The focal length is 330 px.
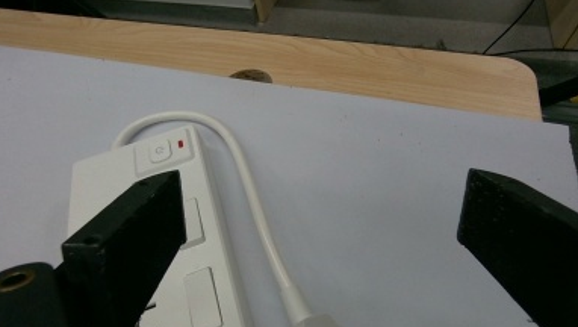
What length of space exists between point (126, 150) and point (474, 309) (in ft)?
0.74

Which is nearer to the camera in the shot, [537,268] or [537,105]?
[537,268]

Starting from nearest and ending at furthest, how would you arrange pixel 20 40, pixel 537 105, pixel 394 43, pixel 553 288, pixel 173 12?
1. pixel 553 288
2. pixel 537 105
3. pixel 20 40
4. pixel 394 43
5. pixel 173 12

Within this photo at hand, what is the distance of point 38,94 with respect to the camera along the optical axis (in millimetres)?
310

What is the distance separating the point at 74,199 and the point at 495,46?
4.701 feet

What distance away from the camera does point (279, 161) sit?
0.23m

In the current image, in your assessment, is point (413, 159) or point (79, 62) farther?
point (79, 62)

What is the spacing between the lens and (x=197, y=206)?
189 millimetres

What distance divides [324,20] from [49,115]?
1327mm

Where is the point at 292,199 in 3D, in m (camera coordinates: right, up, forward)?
(0.003, -0.023, 0.213)

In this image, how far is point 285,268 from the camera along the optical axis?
0.16 metres

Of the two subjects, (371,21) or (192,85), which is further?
(371,21)

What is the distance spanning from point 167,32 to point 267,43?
0.13 m

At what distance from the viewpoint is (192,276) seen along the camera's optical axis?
0.539 feet

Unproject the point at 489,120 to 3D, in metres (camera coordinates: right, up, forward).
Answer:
(0.143, 0.031, 0.232)

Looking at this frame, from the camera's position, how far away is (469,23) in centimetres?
130.1

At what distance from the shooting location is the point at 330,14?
1.45m

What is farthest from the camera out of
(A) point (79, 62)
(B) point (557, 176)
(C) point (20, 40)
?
(C) point (20, 40)

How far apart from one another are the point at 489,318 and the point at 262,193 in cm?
14.3

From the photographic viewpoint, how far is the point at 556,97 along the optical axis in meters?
0.94

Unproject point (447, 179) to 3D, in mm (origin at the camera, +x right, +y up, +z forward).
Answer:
(101, -10, 208)

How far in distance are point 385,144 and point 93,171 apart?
19.6cm

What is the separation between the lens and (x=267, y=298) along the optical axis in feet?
0.58
